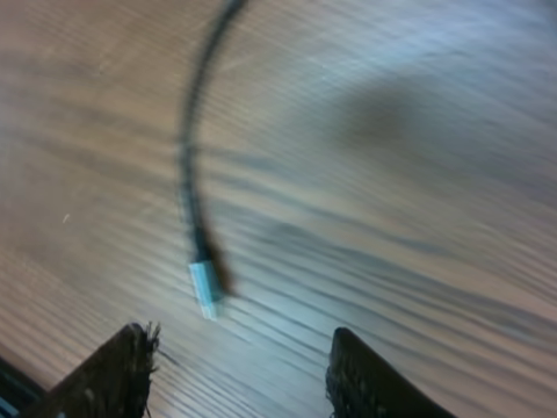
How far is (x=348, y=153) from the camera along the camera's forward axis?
0.156m

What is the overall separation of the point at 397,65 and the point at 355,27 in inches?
0.85

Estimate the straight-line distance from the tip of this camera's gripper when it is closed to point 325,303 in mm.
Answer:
85

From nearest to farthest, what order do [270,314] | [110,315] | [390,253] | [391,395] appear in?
[391,395], [390,253], [270,314], [110,315]

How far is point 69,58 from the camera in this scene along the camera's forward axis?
17.6 cm

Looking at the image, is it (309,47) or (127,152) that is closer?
(309,47)

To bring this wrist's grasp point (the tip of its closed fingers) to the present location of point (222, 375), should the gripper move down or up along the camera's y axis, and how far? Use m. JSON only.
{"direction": "down", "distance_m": 0.054}

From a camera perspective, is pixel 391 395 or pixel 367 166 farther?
pixel 367 166

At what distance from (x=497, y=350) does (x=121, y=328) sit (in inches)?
7.27

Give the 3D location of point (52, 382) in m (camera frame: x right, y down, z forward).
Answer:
(-0.147, 0.113, 0.232)

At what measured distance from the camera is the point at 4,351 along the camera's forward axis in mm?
237

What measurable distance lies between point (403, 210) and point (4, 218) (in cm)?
22.1

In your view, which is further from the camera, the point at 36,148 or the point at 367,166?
the point at 36,148

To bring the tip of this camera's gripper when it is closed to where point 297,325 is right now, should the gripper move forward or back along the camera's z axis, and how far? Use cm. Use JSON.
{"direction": "forward", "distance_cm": 8.5}

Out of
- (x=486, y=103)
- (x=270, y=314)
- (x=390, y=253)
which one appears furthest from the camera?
(x=270, y=314)

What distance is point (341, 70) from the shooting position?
0.149 m

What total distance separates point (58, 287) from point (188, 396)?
0.326 feet

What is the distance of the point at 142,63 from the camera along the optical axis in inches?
6.60

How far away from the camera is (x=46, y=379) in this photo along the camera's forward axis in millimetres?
233

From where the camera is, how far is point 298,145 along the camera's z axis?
0.526 ft

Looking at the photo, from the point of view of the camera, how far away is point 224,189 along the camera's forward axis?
0.173m

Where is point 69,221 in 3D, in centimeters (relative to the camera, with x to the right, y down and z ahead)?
(-11.6, 0.7, 19.9)

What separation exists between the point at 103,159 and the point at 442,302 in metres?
0.170

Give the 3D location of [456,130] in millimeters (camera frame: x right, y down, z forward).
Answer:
(66, -29, 145)

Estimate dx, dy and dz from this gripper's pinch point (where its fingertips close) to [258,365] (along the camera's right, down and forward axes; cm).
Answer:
(-0.2, 4.5, 9.6)

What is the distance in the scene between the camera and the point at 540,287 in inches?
5.97

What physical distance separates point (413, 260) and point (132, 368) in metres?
0.122
